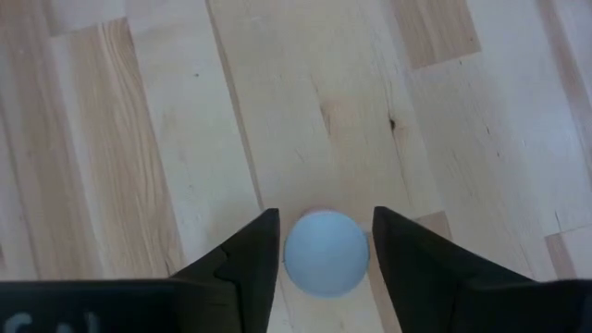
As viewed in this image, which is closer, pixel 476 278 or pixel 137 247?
pixel 476 278

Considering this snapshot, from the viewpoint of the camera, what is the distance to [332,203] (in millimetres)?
152

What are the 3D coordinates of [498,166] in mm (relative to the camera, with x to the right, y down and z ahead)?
(100, -2, 150)

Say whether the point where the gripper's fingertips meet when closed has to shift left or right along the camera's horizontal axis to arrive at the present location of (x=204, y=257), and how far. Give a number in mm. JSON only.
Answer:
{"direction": "left", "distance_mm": 32}

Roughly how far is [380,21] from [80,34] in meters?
0.163

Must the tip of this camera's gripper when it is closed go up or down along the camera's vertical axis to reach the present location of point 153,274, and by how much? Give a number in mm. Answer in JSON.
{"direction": "down", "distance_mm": 35}

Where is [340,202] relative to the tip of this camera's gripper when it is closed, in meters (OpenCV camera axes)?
(0.011, -0.003, 0.042)

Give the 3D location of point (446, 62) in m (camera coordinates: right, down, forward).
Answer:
(0.076, -0.056, 0.154)

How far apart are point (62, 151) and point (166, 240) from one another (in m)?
0.075

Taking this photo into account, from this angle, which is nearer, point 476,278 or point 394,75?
point 476,278

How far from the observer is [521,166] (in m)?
0.149

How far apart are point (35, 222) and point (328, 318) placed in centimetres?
16.1

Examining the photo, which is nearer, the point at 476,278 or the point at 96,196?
the point at 476,278

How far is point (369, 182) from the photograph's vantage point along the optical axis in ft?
0.497

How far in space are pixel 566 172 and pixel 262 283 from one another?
163 millimetres

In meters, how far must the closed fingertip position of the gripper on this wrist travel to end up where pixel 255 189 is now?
0.055

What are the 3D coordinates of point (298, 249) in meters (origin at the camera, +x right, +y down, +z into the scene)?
(0.000, 0.024, 0.091)

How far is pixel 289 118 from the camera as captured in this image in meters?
0.155

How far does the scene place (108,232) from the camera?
15.5 centimetres

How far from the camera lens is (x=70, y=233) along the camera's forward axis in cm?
15.5

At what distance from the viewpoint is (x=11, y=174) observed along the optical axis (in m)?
0.158

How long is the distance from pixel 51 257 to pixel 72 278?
1.6 cm

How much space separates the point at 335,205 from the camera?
0.151 meters

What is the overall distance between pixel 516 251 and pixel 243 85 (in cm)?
16.1

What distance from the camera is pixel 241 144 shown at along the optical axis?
0.155 meters
